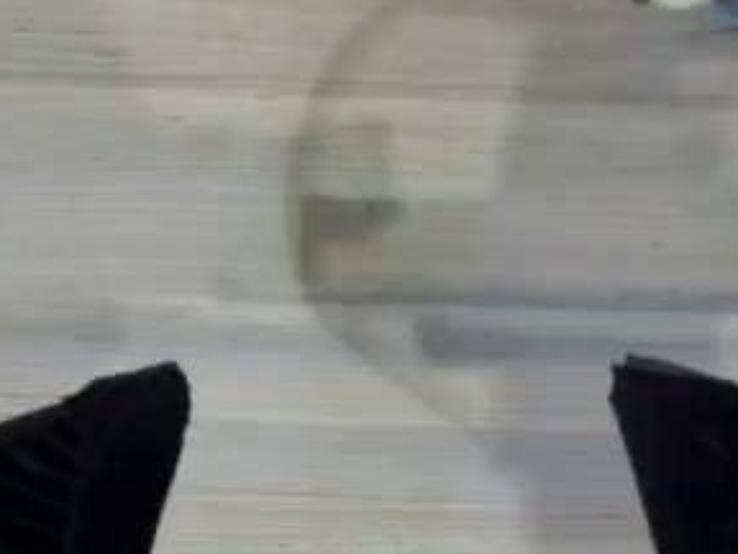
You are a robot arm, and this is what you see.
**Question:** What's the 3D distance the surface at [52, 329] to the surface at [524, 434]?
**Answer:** about 21.6 centimeters

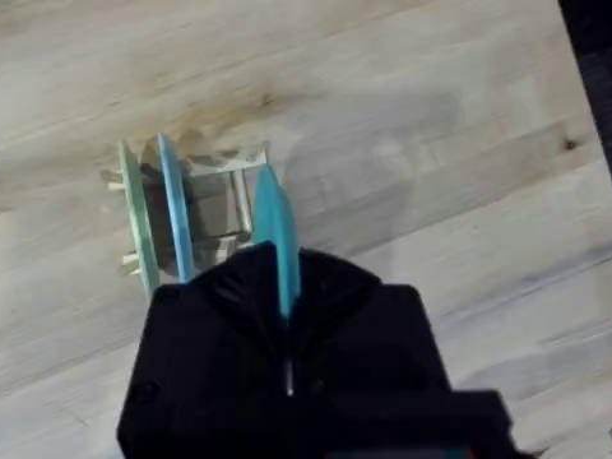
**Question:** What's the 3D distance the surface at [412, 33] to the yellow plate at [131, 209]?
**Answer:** about 28.8 centimeters

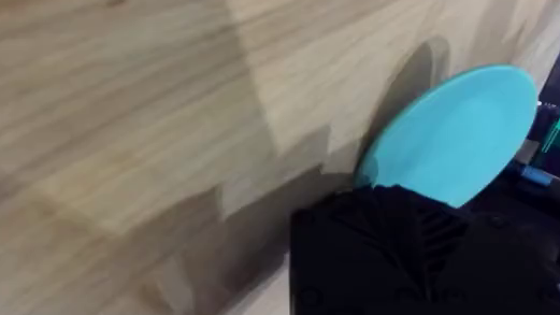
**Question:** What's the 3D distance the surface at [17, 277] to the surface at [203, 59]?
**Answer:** about 5.9 centimeters

